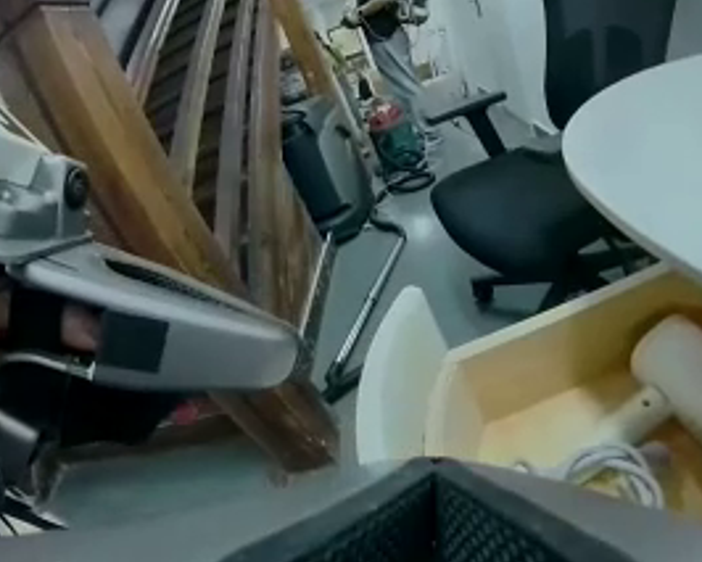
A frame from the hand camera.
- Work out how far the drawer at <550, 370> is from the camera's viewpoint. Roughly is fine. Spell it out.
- Thirty-three centimetres
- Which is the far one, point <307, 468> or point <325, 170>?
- Point <325, 170>
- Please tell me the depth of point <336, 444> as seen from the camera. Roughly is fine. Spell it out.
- One hundred eight centimetres
